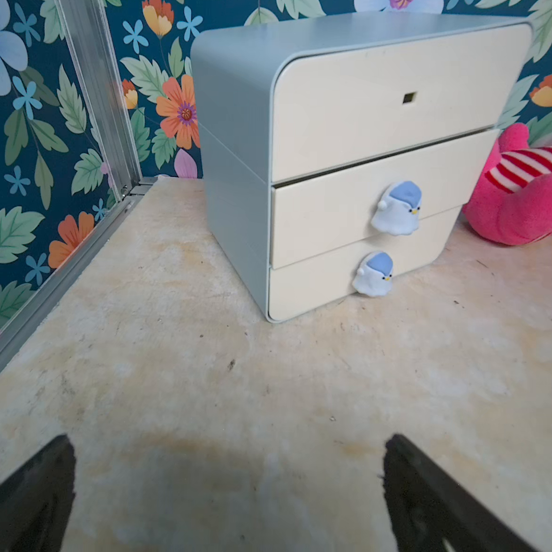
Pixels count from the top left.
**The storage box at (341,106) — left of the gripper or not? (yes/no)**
No

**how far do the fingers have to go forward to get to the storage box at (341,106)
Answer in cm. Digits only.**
11.6

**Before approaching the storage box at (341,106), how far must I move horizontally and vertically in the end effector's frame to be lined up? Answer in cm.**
5.1 to the right; 8.4 up

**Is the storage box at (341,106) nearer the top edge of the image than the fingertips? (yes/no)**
Yes

